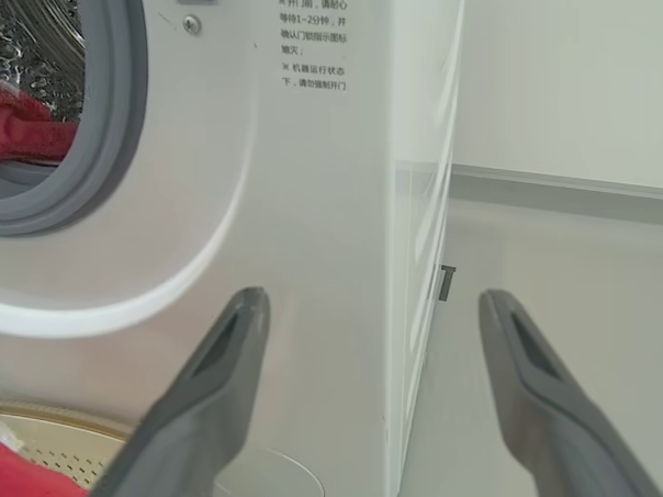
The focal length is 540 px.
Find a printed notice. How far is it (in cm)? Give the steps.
Pixel: (312, 10)
Edges: (278, 32), (348, 32)
Size in pixels = 348 - 278 = 70 px
Actual size ≈ 2.8 cm
Distance from the camera = focal length * actual size / size in pixels = 540 * 2.8 / 70 = 21.6 cm
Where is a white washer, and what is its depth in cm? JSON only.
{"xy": [253, 174], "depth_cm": 25.9}
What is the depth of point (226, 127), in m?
0.266
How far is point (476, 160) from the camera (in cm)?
88.8
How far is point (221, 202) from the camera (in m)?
0.292
